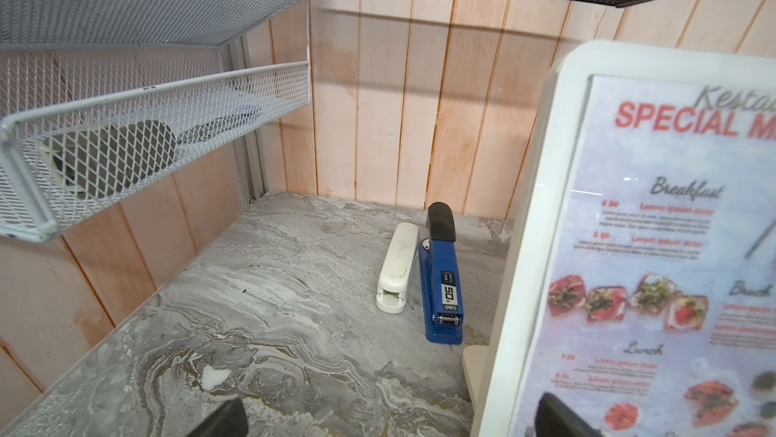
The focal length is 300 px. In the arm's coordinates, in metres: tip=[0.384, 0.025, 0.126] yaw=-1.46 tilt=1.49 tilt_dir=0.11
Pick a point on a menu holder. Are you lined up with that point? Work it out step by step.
Menu holder: at (529, 244)
Where the gripper would land if lowered vertically: below the image
Gap right in the image ≈ 0.054 m
Gap up in the image ≈ 0.046 m
Image right, in the arm's axes = (cos(yaw), sin(yaw)) = (cos(-1.46), sin(-1.46)) = (0.111, -0.994)
Image up, in the arm's axes = (-sin(yaw), cos(yaw)) = (0.994, 0.111)
Move = gap right · image right + gap up · image up = 0.054 · (0.111, -0.994) + 0.046 · (0.994, 0.111) = (0.052, -0.049) m
New position = tip + move = (0.384, 0.025) + (0.052, -0.049) = (0.436, -0.024) m
Length of the move = √(0.052² + (-0.049)²) = 0.071 m
Lined up (within 0.02 m)? 0.071 ≥ 0.02, so no
